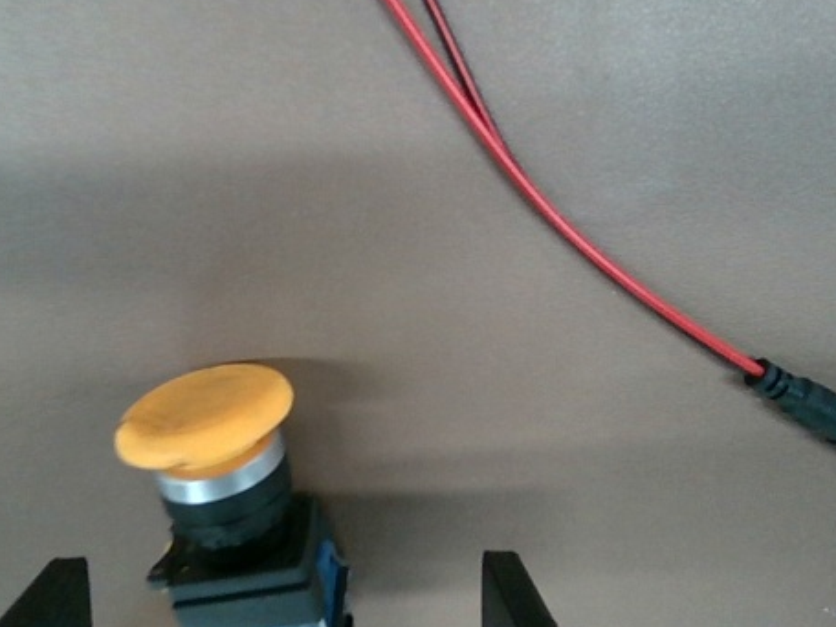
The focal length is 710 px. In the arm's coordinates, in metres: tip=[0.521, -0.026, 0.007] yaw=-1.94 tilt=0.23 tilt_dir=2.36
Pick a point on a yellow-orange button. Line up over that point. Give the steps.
Yellow-orange button: pixel (230, 499)
Spot straight below the gripper: (289, 573)
Error right in the picture: about -0.010 m
Error up in the picture: about 0.027 m
Picture right, in the arm's axes = (cos(yaw), sin(yaw)) = (cos(-1.94), sin(-1.94)) = (-0.361, -0.933)
Picture up, in the arm's axes = (-sin(yaw), cos(yaw)) = (0.933, -0.361)
Move = error right * picture right + error up * picture up = -0.010 * (-0.361, -0.933) + 0.027 * (0.933, -0.361) = (0.029, 0.000) m
Goal = tip + move = (0.521, -0.026) + (0.029, 0.000) = (0.550, -0.026) m
Distance to move = sqrt(0.029^2 + 0.000^2) = 0.029 m
Lined up to begin with (within 0.02 m)? 0.029 >= 0.02, so no
